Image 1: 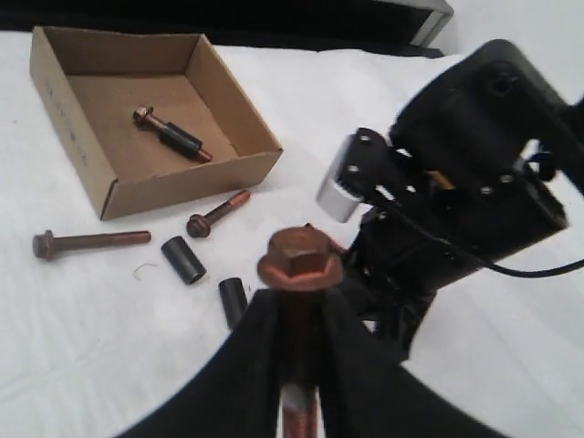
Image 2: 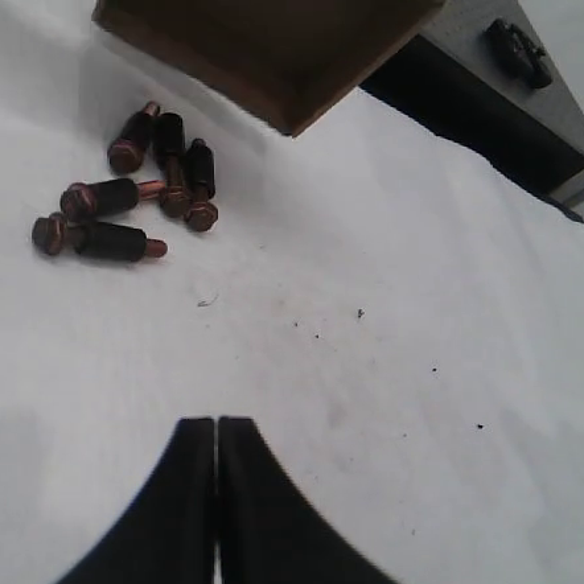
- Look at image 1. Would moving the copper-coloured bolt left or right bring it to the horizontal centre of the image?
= right
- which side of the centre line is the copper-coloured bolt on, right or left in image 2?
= left
